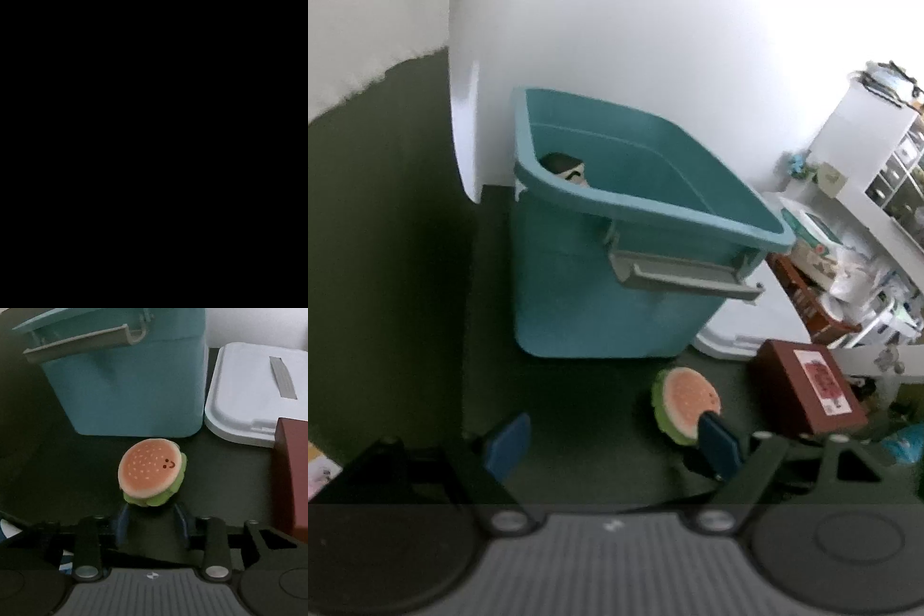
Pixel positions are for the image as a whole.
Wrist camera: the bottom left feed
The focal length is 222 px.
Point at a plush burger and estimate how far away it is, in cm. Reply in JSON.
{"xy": [148, 472], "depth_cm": 15.8}
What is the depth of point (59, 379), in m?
0.189
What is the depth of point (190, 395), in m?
0.184
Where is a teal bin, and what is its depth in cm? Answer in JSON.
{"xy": [126, 378], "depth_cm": 17.3}
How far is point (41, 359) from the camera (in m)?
0.135
